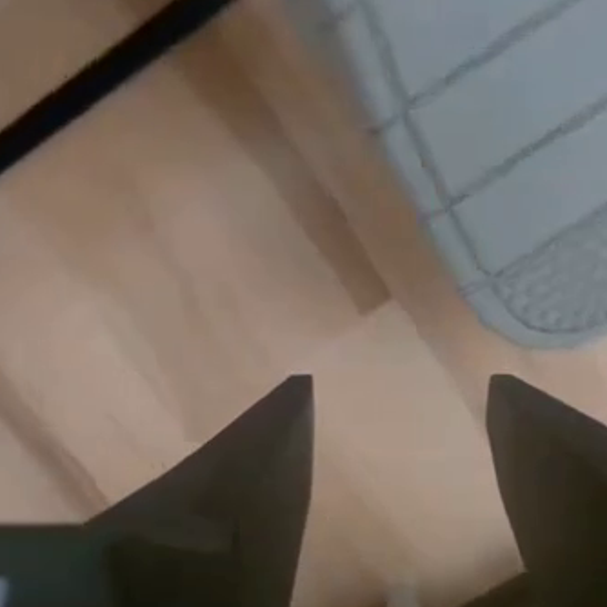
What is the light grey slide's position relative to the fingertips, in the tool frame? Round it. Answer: Right: 2 in / up: 2 in / forward: 2 in.
